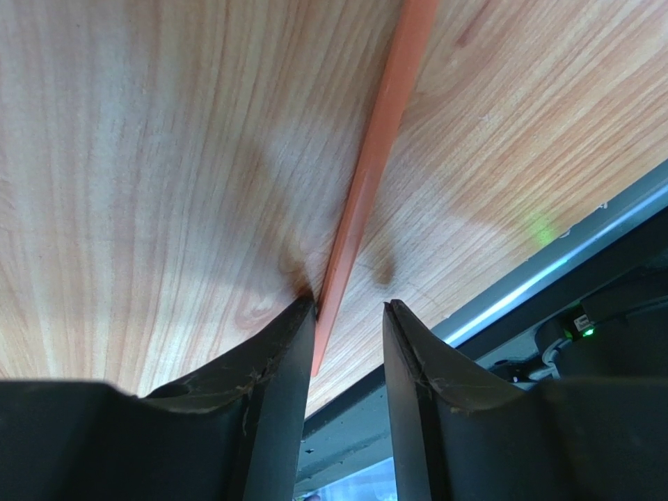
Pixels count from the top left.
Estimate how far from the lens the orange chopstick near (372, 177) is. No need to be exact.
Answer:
10 cm
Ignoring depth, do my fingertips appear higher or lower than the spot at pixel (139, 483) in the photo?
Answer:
higher
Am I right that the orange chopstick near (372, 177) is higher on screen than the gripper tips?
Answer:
yes
